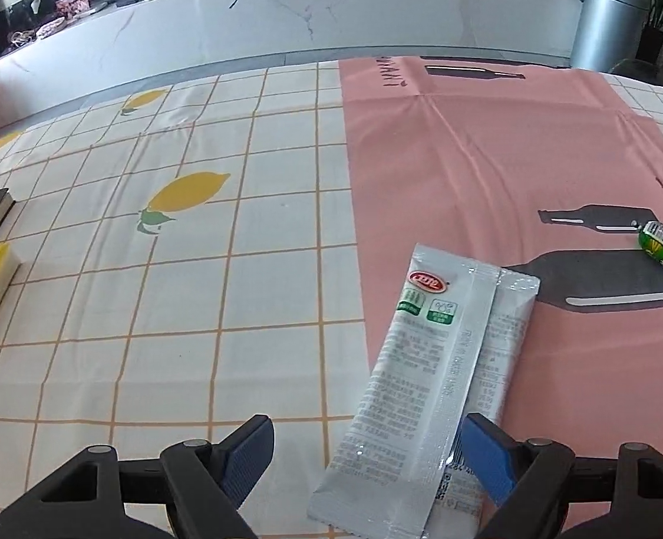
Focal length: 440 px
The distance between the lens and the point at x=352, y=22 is 54.7 inches.
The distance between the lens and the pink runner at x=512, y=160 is 11.1 inches.
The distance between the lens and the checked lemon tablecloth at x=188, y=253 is 9.5 inches.
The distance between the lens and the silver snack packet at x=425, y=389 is 6.5 inches.
